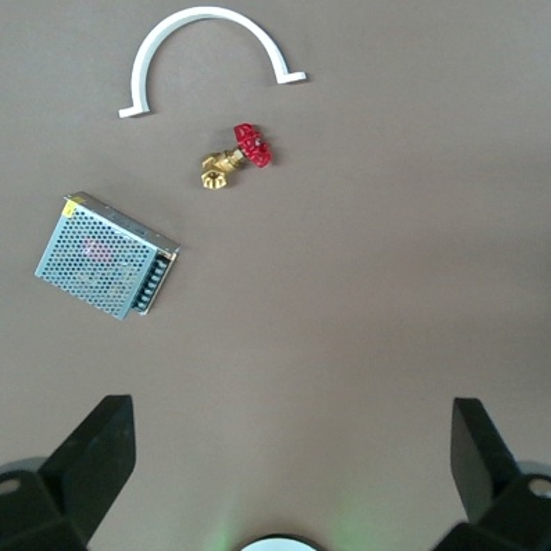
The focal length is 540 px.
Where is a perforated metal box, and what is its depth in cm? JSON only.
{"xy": [104, 258], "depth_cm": 59.1}
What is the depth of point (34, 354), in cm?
65.6
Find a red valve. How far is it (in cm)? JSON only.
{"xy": [249, 138], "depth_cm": 55.2}
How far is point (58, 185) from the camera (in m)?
0.61
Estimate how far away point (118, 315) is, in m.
0.61
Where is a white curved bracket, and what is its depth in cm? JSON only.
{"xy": [178, 20], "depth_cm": 54.7}
